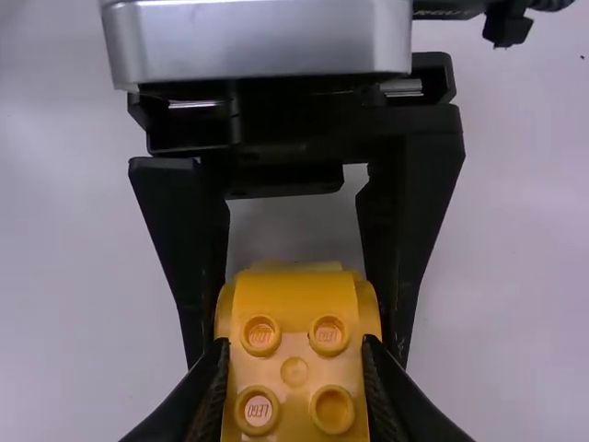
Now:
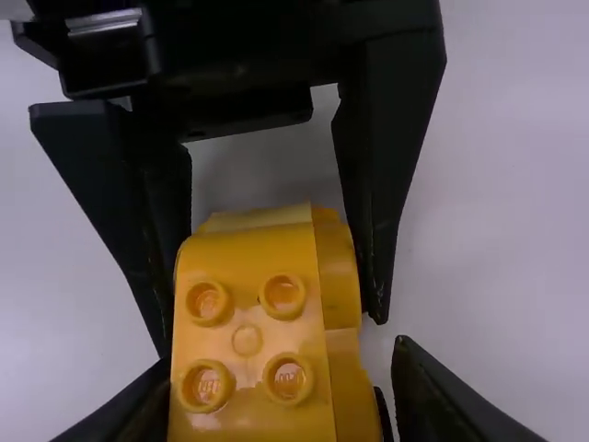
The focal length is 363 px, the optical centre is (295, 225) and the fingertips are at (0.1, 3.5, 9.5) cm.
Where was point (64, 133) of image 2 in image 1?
[157, 182]
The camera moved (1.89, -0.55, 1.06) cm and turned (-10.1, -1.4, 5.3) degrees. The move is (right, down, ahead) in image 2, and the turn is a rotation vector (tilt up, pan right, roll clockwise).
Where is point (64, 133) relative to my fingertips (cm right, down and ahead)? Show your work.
Match in image 1: (157, 182)
Lens distortion: small
Corrected for the turn = (157, 182) rotated by (10.1, 1.4, -5.3) degrees = (156, 129)
Parallax in x = 156 - 64 = 92 px
Pixels from centre = 156 - 295 = -139 px
Depth = (focal length * move right - pixels from centre * move ahead) / parallax = (363 * 1.89 - (-139) * 1.06) / 92 = (686.07 - (-147.34)) / 92 = 833.41 / 92 = 9.1 cm
Right of the camera = (x - centre x) * depth / focal length = (64 - 295) * 9.1 / 363 = -5.8 cm
Down from the camera = (y - centre y) * depth / focal length = (133 - 225) * 9.1 / 363 = -2.3 cm
From the fingertips = (right, down, depth) - fingertips = (-5.8, -2.3, 9.1) - (0.1, 3.5, 9.5) = (-5.9, -5.8, -0.4) cm
Would the fingertips close on that exact spot? no
